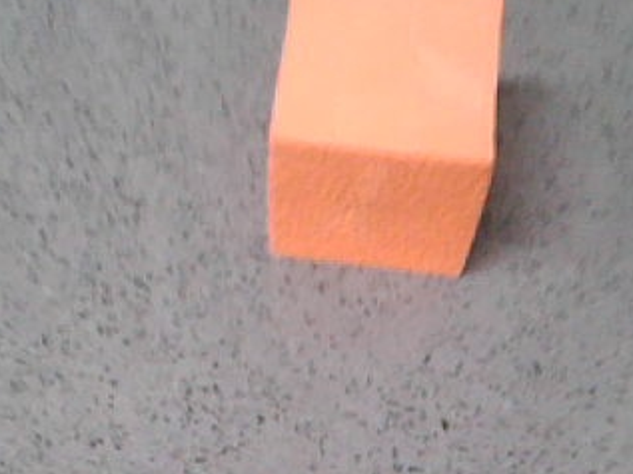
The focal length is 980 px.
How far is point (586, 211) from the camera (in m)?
0.313
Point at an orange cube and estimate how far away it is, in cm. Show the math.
Location: (382, 135)
Endpoints: (274, 110), (494, 131)
Span in the image = sqrt((494 - 274)^2 + (131 - 110)^2) = 221 px
Real span ≈ 5.7 cm
Distance = focal length * real span / span in the image = 980 * 5.7 / 221 = 25.3 cm
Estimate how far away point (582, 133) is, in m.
0.327
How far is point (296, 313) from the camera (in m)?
0.296
